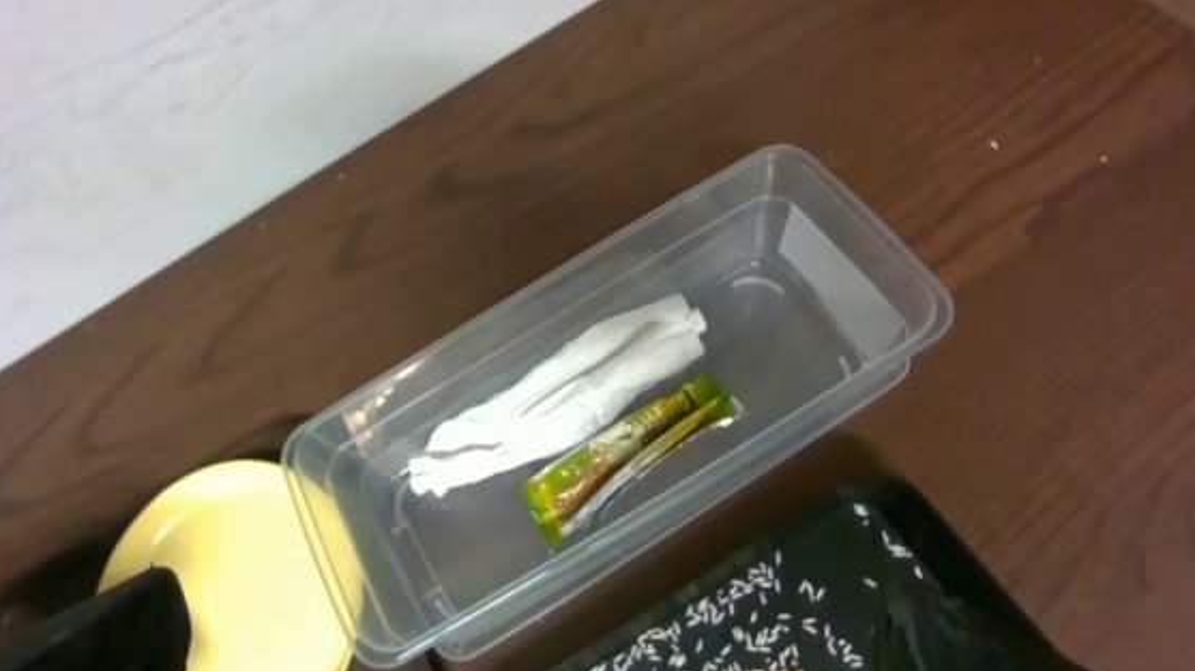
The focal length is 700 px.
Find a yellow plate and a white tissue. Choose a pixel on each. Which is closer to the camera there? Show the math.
Yellow plate: at (215, 530), depth ≈ 46.7 cm
White tissue: at (640, 346), depth ≈ 41.9 cm
Comparison: 41.9 < 46.7
Closer: white tissue
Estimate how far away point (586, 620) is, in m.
0.40
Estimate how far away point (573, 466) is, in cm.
40.6
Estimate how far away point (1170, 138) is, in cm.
42.1
